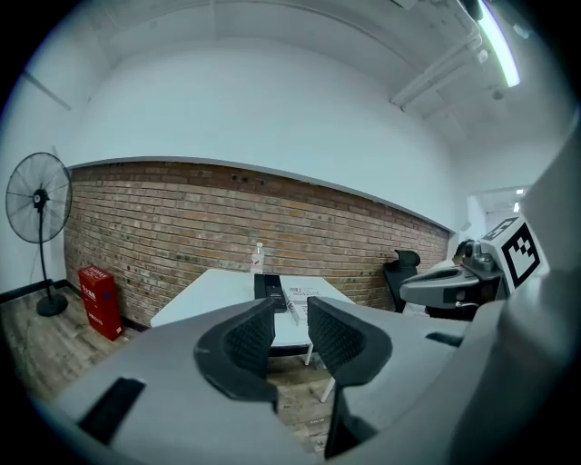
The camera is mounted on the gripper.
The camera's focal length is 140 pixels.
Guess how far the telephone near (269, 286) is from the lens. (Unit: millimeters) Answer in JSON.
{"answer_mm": 558}
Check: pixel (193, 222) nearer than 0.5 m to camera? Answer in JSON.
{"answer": false}
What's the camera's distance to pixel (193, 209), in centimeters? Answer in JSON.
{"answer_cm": 81.0}
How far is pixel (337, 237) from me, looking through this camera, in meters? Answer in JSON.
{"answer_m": 1.042}
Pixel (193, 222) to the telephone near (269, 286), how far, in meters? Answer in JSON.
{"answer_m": 0.685}
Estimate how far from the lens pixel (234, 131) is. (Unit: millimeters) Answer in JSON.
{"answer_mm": 719}
